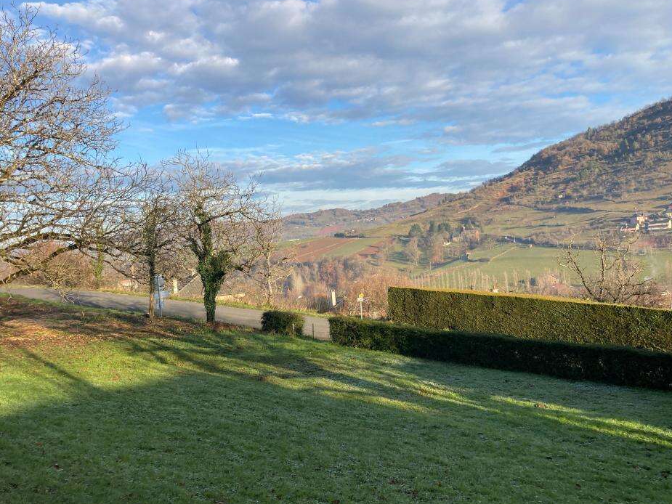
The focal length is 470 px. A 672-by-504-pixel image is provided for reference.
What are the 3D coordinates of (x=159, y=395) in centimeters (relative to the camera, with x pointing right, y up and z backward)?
(-398, -323, -1052)

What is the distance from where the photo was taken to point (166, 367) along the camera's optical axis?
45.5 ft

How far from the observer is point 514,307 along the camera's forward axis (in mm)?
22313

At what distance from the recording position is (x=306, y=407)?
11.0 meters

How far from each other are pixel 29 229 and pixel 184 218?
335 inches

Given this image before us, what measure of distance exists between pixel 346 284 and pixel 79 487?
48.0 meters

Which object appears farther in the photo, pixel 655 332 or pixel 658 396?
pixel 655 332

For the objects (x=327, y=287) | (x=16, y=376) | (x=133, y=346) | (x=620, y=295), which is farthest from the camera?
(x=327, y=287)

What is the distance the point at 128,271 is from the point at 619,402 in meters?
17.1

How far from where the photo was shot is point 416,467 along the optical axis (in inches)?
303

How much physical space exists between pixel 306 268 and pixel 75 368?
6159cm

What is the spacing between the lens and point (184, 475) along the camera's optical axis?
20.8 feet

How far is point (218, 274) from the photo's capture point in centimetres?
2131

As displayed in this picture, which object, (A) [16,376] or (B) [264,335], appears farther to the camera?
(B) [264,335]

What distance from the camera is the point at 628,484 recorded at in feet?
24.8

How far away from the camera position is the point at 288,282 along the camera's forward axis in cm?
6042

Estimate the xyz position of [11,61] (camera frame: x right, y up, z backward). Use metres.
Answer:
(-8.26, 4.85, -11.58)

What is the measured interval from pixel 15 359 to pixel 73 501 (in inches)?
356

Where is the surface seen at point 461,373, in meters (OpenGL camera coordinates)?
(4.40, -4.27, -16.84)

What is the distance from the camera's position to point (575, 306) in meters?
20.7

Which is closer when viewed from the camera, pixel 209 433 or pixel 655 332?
pixel 209 433

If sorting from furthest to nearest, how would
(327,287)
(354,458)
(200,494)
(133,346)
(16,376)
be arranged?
(327,287) > (133,346) > (16,376) > (354,458) > (200,494)

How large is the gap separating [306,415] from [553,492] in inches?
196
